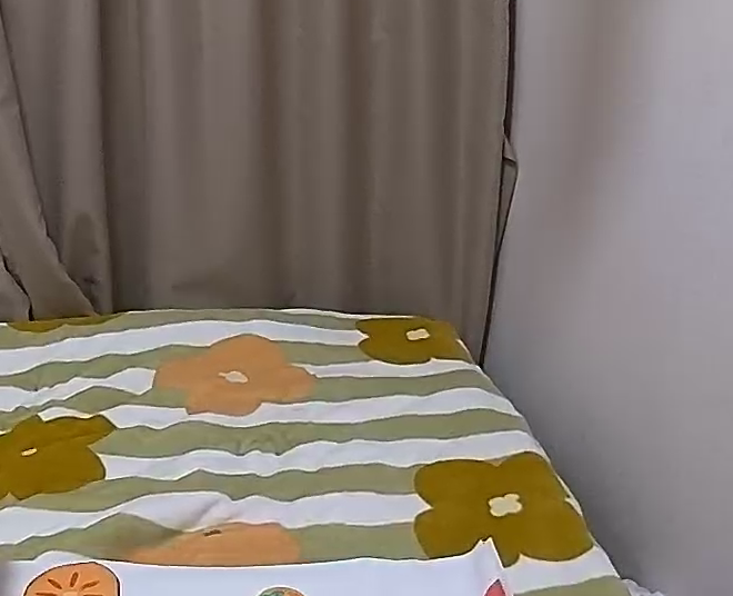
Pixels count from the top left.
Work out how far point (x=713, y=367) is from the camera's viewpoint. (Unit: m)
0.9 meters
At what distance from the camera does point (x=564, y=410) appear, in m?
1.3 meters
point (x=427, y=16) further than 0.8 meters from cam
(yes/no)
yes
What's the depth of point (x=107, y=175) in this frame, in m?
1.4 meters
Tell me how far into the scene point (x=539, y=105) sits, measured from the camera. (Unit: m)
1.4 meters
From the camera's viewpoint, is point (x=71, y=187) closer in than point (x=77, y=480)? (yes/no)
no
